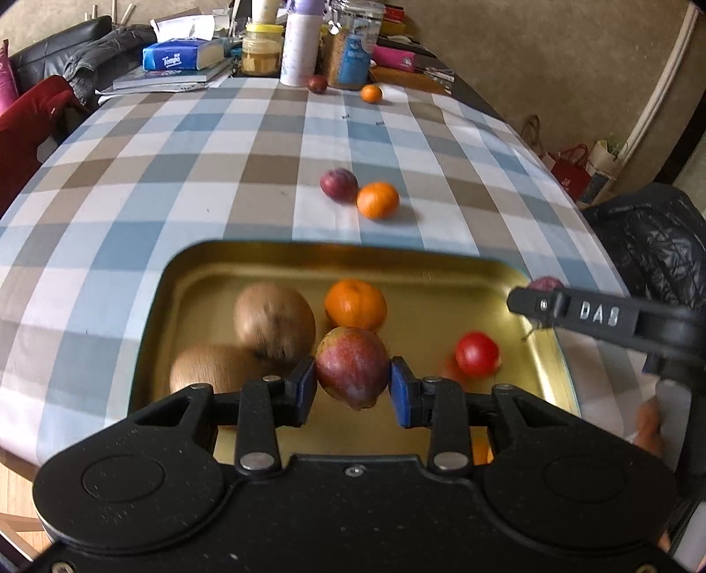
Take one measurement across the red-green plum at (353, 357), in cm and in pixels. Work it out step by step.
True size ≈ 3.3 cm
Endpoints: (345, 404), (358, 330)
Apparent size = √((358 − 345)² + (404 − 330)²) = 75 px
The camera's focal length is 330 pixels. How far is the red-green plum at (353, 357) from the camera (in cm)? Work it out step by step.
Depth = focal length × true size / apparent size = 330 × 3.3 / 75 = 14.5 cm
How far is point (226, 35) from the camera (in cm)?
64.5
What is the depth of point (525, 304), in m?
0.171
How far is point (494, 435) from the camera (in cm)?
8.4
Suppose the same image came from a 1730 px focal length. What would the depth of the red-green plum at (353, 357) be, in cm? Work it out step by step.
Depth = focal length × true size / apparent size = 1730 × 3.3 / 75 = 76.1 cm
